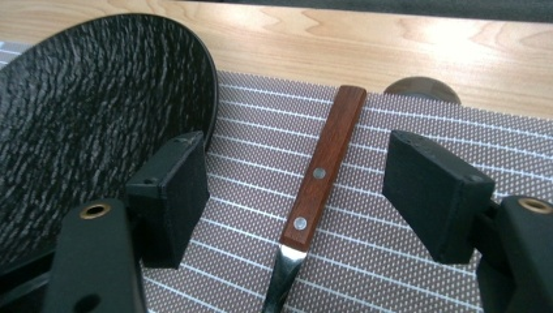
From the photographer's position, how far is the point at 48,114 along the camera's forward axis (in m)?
0.205

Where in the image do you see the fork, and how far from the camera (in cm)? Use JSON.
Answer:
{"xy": [316, 179], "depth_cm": 13.7}

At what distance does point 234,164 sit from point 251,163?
0.010 metres

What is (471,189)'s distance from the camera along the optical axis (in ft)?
0.231

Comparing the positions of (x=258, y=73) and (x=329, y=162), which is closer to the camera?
(x=329, y=162)

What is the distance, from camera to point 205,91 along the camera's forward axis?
0.549 ft

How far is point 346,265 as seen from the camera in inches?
5.18

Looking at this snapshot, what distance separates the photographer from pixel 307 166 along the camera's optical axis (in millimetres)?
158

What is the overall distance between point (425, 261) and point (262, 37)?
8.05 inches

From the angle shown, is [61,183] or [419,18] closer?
[61,183]

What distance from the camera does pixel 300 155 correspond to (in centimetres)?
16.1

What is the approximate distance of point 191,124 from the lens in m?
0.163

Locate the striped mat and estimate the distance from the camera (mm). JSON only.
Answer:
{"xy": [391, 274], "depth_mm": 126}

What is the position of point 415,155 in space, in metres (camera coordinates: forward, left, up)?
(0.088, -0.044, 0.000)

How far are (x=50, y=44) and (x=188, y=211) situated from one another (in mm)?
231

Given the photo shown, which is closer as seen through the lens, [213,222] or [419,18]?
[213,222]

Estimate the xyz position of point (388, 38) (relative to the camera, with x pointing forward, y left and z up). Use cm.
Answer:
(21.3, -8.5, 9.0)

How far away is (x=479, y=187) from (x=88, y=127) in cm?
21.9

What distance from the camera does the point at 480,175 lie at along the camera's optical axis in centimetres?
7.2
